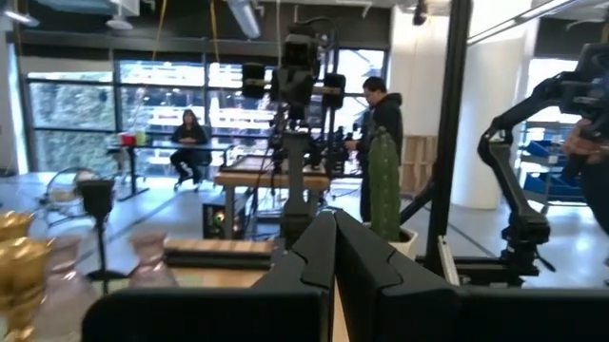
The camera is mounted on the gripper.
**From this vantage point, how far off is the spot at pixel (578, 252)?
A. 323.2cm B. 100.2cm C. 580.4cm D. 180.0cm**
A

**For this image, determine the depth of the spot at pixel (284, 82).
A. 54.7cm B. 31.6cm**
A

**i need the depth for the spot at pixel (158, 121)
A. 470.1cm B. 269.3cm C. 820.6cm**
A

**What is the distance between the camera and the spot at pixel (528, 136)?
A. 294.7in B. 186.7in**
B

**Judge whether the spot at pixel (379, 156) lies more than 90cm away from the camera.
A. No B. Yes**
A

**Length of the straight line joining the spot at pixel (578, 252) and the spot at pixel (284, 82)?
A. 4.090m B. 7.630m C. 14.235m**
A

